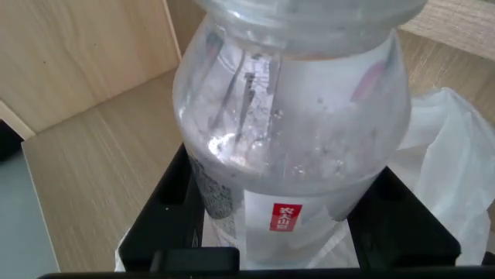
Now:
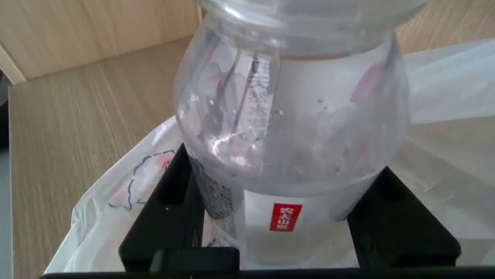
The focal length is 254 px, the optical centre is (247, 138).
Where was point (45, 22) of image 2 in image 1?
[45, 83]
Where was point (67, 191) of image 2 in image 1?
[95, 230]
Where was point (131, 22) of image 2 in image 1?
[118, 68]
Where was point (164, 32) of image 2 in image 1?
[148, 71]
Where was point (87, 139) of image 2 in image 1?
[100, 182]
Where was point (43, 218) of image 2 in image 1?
[81, 255]
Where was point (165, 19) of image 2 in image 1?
[148, 60]
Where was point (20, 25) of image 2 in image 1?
[25, 90]
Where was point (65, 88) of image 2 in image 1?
[71, 137]
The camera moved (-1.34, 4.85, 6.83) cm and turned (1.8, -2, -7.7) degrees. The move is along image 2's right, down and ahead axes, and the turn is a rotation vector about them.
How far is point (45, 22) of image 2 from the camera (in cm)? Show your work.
Match in image 1: (45, 83)
Lens distortion: small
Corrected for the turn = (45, 83) rotated by (-1.8, 2, 7.7) degrees = (69, 68)
Parallax in y = 68 - 22 = 46 px
Pixels from centre = 68 - 138 = -70 px
Depth = (focal length · move down - pixels from centre · move ahead) / parallax = (254 · 4.85 - (-70) · 6.83) / 46 = (1231.9 - (-478.1)) / 46 = 1710 / 46 = 37.2 cm
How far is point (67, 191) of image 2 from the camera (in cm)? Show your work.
Match in image 1: (95, 230)
Lens distortion: small
Corrected for the turn = (95, 230) rotated by (-1.8, 2, 7.7) degrees = (94, 217)
Parallax in x = 94 - 67 = 27 px
Pixels from centre = 94 - 247 = -153 px
Depth = (focal length · move right - pixels from centre · move ahead) / parallax = (254 · (-1.34) - (-153) · 6.83) / 27 = (-340.36 - (-1044.99)) / 27 = 704.63 / 27 = 26.1 cm
